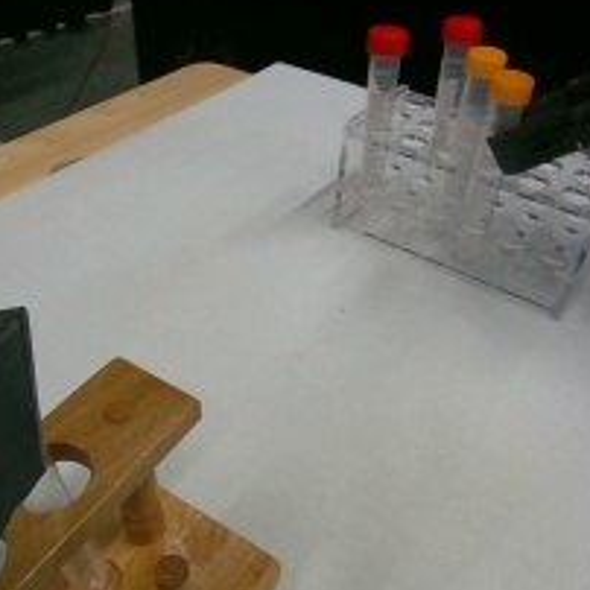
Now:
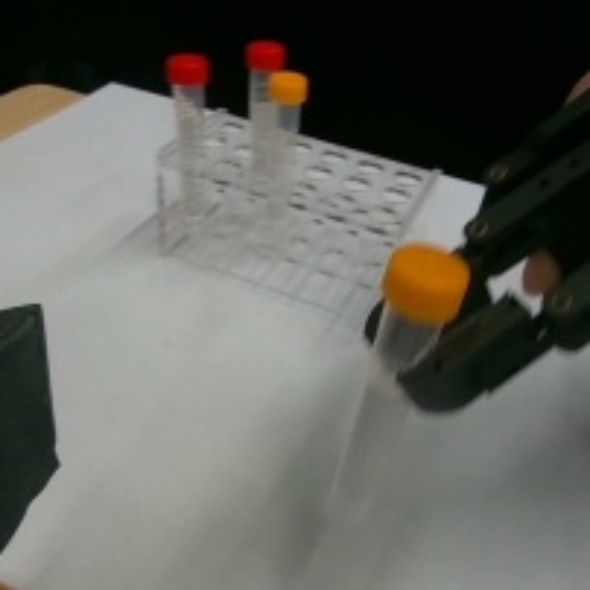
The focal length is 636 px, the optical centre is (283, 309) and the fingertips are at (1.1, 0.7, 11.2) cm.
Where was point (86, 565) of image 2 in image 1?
[271, 508]
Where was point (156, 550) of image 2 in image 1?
[339, 503]
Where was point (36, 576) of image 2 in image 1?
[228, 510]
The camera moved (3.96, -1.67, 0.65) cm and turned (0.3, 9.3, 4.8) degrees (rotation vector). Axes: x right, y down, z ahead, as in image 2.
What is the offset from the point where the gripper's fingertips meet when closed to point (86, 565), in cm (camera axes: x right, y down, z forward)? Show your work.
In image 1: (271, 508)
Lens distortion: small
With the camera's turn undone = (271, 508) rotated by (-0.3, -9.3, -4.8) degrees = (184, 519)
Shift in x = 184 − 86 = 98 px
Pixels from centre = 184 − 283 = -99 px
Depth = (focal length × move right − pixels from centre × move ahead) / shift = (636 × 3.96 − (-99) × 0.65) / 98 = (2518.56 − (-64.35)) / 98 = 2582.91 / 98 = 26.4 cm
Right of the camera = (x − centre x) × depth / focal length = (86 − 283) × 26.4 / 636 = -8.2 cm
Down from the camera = (y − centre y) × depth / focal length = (565 − 309) × 26.4 / 636 = 10.6 cm
Offset = (right, down, depth) − fingertips = (-8.2, 10.6, 26.4) − (1.1, 0.7, 11.2) = (-9.3, 9.9, 15.2) cm
If I closed now, would that point be between the fingertips? no
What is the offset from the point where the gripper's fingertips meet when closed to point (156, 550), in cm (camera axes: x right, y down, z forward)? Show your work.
In image 1: (339, 503)
Lens distortion: small
With the camera's turn undone = (339, 503) rotated by (-0.3, -9.3, -4.8) degrees = (252, 505)
Shift in x = 252 − 156 = 96 px
Pixels from centre = 252 − 283 = -31 px
Depth = (focal length × move right − pixels from centre × move ahead) / shift = (636 × 3.96 − (-31) × 0.65) / 96 = (2518.56 − (-20.15)) / 96 = 2538.71 / 96 = 26.4 cm
Right of the camera = (x − centre x) × depth / focal length = (156 − 283) × 26.4 / 636 = -5.3 cm
Down from the camera = (y − centre y) × depth / focal length = (550 − 309) × 26.4 / 636 = 10.0 cm
Offset = (right, down, depth) − fingertips = (-5.3, 10.0, 26.4) − (1.1, 0.7, 11.2) = (-6.4, 9.3, 15.2) cm
If I closed now, would that point be between the fingertips? no
